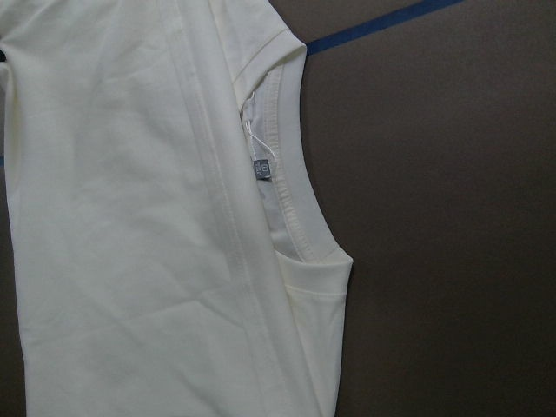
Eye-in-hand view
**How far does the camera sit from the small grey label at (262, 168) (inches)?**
12.1 in

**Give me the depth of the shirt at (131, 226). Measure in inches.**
13.8 in

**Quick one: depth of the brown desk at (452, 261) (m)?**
0.252 m

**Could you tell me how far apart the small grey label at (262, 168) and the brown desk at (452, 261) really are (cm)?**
14.8 cm

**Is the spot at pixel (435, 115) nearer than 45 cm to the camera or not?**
yes

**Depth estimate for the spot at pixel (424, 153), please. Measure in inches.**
10.4 in

